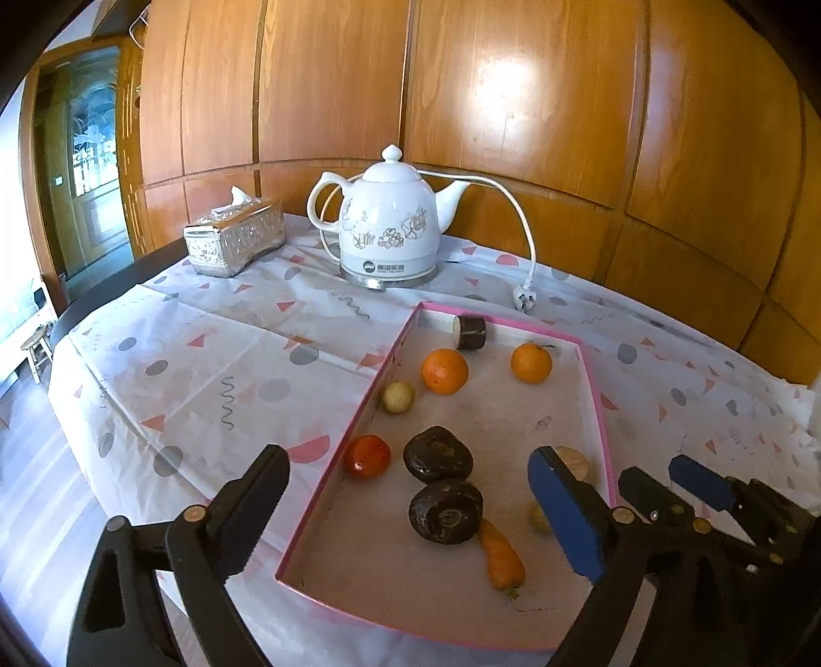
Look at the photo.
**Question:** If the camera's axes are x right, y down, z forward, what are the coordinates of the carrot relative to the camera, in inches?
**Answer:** (2.2, 4.7, 5.5)

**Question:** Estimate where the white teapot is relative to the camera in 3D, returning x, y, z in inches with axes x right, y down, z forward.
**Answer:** (-0.8, -6.7, 14.9)

